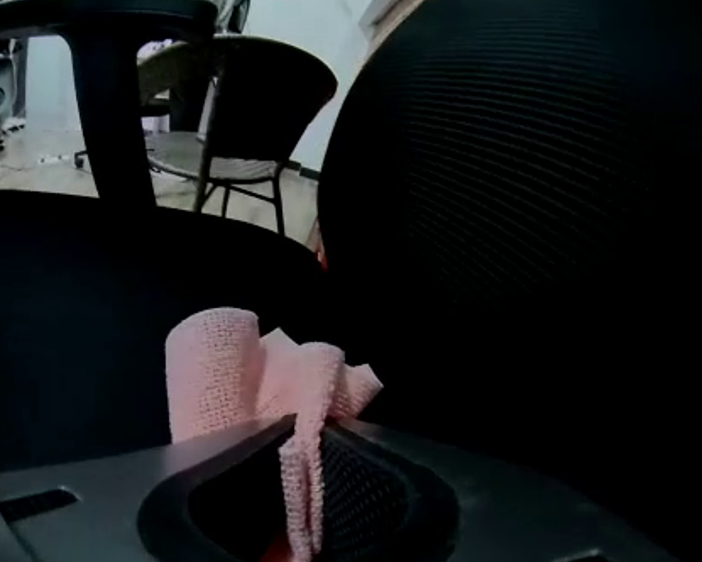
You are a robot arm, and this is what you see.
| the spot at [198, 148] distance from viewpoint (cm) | 68.2 |
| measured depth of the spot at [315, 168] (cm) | 250.5 |
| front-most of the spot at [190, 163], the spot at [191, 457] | spot at [191, 457] |
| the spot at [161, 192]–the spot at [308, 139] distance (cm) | 162.8 |
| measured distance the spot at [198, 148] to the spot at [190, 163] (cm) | 16.8 |
